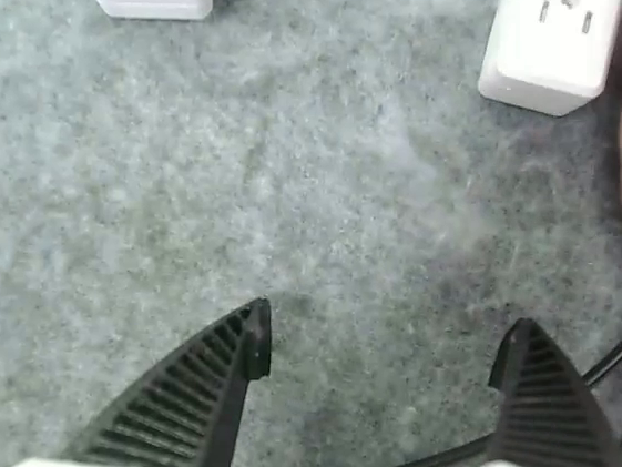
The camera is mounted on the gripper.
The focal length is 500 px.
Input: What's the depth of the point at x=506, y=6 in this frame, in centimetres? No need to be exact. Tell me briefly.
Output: In this image, the depth of the point at x=506, y=6 is roughly 14cm.
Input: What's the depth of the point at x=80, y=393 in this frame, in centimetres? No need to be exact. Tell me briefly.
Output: In this image, the depth of the point at x=80, y=393 is roughly 12cm.
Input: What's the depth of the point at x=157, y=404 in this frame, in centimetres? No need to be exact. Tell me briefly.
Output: In this image, the depth of the point at x=157, y=404 is roughly 9cm.
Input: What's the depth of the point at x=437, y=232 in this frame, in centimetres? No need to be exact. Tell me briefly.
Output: In this image, the depth of the point at x=437, y=232 is roughly 14cm.
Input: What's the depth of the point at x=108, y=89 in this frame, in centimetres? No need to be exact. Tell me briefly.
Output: In this image, the depth of the point at x=108, y=89 is roughly 13cm.
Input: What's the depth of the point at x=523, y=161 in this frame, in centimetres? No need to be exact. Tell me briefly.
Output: In this image, the depth of the point at x=523, y=161 is roughly 15cm.
